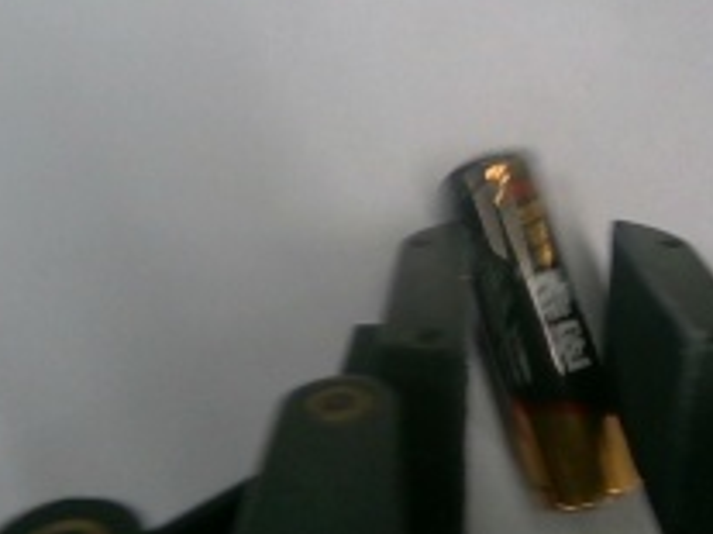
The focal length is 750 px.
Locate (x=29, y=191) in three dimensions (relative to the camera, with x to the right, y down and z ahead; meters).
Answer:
(-0.051, -0.012, 0.128)

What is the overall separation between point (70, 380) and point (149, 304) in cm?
1.6

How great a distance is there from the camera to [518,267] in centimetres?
9.0

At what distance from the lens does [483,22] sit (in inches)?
4.74

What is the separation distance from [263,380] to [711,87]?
0.275 ft

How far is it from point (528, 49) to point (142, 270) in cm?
7.0

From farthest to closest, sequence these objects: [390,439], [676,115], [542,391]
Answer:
[676,115] > [542,391] > [390,439]

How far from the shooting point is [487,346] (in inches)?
3.83

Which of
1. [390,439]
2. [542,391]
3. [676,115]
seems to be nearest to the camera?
[390,439]

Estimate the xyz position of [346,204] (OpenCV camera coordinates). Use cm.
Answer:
(-0.1, -1.0, 11.9)

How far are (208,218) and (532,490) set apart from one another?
2.55 inches

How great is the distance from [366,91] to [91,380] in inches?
2.43

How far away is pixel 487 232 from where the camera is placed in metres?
0.092

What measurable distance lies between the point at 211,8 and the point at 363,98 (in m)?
0.030

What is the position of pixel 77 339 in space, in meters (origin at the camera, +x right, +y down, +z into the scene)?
(-0.042, 0.011, 0.122)

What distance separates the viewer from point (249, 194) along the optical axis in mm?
122

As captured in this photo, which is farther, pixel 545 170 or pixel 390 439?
pixel 545 170

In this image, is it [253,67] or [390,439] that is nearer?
[390,439]

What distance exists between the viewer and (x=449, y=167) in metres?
0.117

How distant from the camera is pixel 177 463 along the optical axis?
117 mm

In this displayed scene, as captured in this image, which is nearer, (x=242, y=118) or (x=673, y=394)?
(x=673, y=394)

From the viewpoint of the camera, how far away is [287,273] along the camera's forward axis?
0.389 ft

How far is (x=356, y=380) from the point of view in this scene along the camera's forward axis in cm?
7.3
